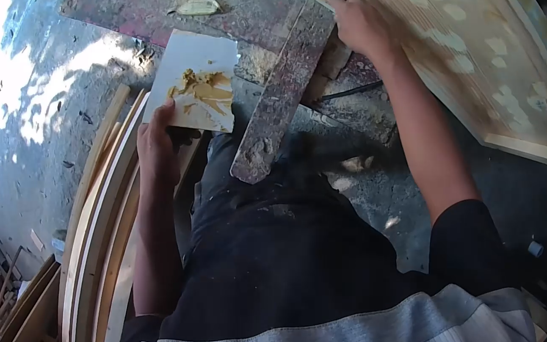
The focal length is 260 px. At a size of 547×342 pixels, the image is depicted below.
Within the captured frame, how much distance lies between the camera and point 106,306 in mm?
847

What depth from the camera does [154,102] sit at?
34.9 centimetres

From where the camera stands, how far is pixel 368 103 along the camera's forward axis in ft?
2.004

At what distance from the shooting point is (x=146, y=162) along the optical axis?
1.054 ft

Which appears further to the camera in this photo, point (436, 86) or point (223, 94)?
point (436, 86)

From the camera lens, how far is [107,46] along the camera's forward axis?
1.057m

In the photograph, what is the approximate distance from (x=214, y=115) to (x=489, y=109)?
24.23 inches

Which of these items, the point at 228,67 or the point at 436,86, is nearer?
the point at 228,67

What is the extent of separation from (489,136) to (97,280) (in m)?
1.554

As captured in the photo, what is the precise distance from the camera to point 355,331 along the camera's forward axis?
16.7cm

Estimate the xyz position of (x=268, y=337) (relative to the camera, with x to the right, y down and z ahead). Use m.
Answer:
(-0.006, 0.128, 0.171)

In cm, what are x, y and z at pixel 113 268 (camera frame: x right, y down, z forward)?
(-68.3, 42.1, 90.1)

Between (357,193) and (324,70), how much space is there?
1111mm

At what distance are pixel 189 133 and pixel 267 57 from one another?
0.300 meters

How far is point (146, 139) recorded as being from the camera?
316mm

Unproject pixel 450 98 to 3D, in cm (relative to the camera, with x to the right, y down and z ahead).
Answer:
(46.4, -18.7, 55.0)

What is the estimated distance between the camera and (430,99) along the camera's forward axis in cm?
31.8

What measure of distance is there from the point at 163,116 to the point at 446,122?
399 mm

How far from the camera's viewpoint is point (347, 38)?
37.6 cm

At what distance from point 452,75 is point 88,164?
1486 mm
